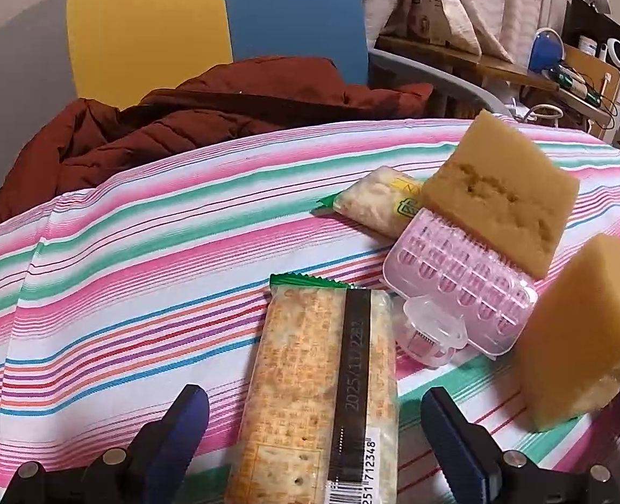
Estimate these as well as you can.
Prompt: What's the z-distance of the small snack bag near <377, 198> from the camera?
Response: That's 18.4 cm.

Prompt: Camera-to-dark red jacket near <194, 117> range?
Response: About 35.7 cm.

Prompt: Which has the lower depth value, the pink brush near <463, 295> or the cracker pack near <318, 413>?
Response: The cracker pack, I think.

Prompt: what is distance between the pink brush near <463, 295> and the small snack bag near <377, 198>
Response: Close to 8.2 cm.

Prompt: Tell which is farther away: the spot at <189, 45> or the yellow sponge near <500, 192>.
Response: The farther one is the spot at <189, 45>.

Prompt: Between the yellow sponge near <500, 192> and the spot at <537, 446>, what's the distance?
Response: That's roughly 11.0 cm.

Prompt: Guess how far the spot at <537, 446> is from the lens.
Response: Looks like 9.2 cm.

